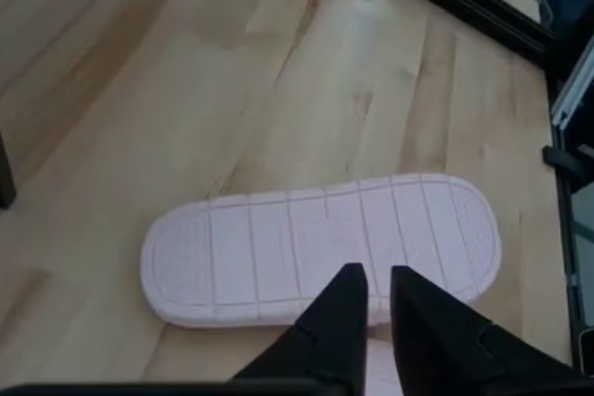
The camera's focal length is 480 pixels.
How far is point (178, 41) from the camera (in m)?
0.41
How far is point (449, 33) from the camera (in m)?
0.62
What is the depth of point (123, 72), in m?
0.37
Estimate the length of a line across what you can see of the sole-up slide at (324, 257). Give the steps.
Physical size ≈ 24.5 cm
Opposite edges: (141, 280), (498, 236)
Size in the image = √((498 − 141)² + (280 − 236)²) = 360 px
